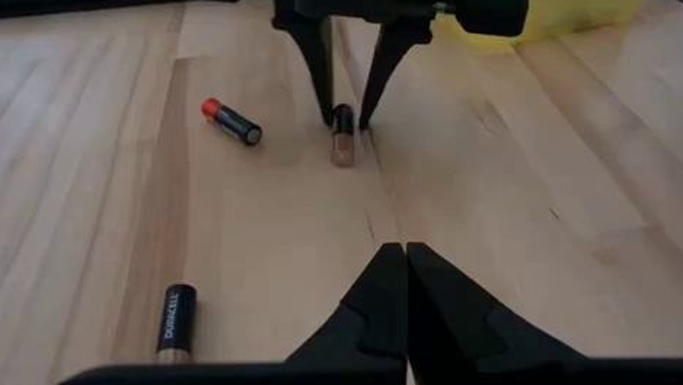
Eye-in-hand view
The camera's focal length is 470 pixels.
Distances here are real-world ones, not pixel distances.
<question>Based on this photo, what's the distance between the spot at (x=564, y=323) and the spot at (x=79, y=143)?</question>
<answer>31.2 centimetres</answer>
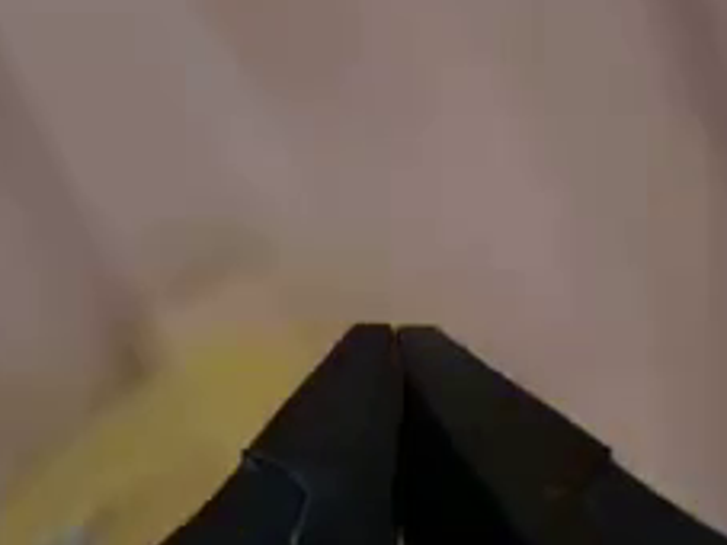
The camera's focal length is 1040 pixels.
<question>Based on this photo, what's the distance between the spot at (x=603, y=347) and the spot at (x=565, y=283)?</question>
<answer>1.8 centimetres</answer>
